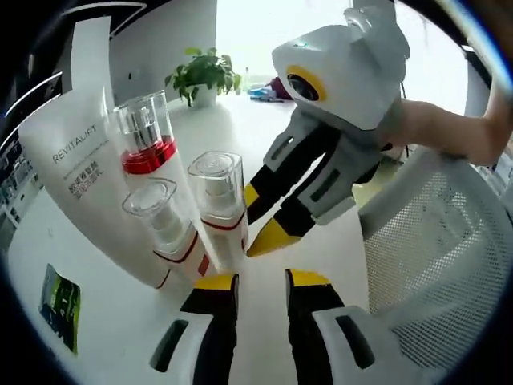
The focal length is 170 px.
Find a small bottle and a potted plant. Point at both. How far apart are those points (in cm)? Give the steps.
Small bottle: at (216, 172), depth: about 9.5 cm
Potted plant: at (207, 76), depth: about 65.1 cm
Gap across the image: about 59.2 cm
Depth gap = 65.1 - 9.5 = 55.6 cm
Total distance = sqrt(gap across the image^2 + depth gap^2) = sqrt(59.2^2 + 55.6^2) = 81.2 cm
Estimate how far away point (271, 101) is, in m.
0.853
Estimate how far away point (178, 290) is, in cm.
13.9
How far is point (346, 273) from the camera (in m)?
0.158
